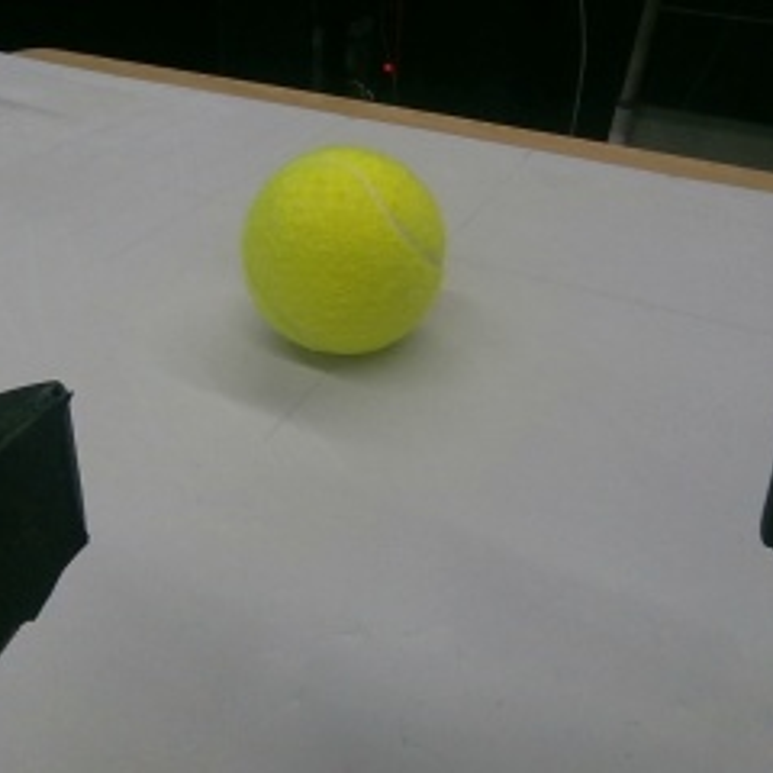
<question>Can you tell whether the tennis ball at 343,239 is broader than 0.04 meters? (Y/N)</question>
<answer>Y.</answer>
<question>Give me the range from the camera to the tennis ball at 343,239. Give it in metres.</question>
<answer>0.199 meters.</answer>
